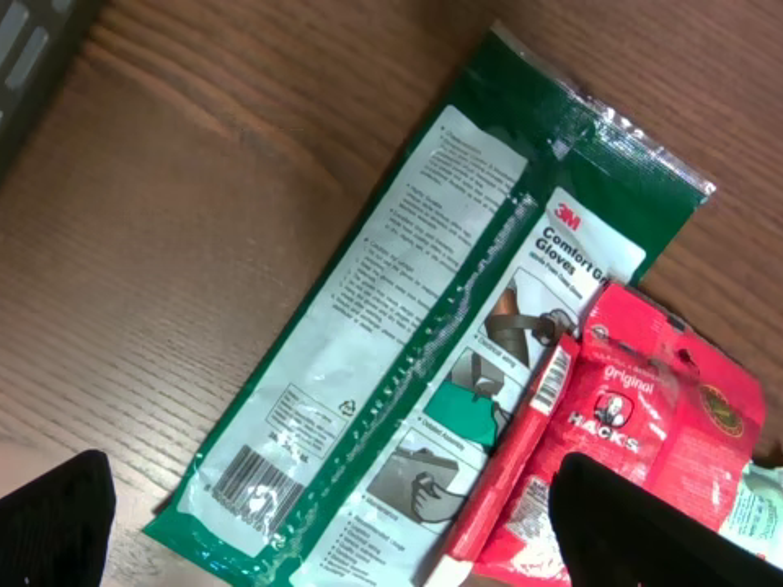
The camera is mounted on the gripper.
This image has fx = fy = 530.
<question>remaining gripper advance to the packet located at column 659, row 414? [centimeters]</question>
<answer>12.9 centimeters</answer>
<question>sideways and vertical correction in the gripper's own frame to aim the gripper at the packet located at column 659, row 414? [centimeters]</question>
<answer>Right: 15.8 centimeters; down: 8.9 centimeters</answer>
